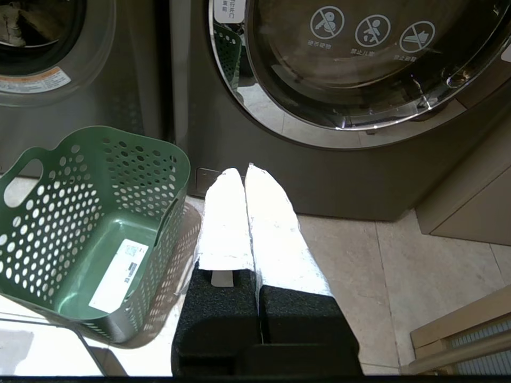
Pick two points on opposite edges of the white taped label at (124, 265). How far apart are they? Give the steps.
True size ≈ 19.0 cm
Endpoints: (101, 310), (137, 242)
Apparent size = √((137 − 101)² + (310 − 242)²) = 77 px
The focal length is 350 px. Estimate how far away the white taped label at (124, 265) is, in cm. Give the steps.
Distance from the camera = focal length × true size ÷ apparent size = 350 × 19.0 ÷ 77 = 86.4 cm
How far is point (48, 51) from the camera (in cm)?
71.2
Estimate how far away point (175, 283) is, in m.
0.88
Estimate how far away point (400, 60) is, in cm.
59.6
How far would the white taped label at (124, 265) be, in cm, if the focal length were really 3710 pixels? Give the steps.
Distance from the camera = focal length × true size ÷ apparent size = 3710 × 19.0 ÷ 77 = 915.5 cm
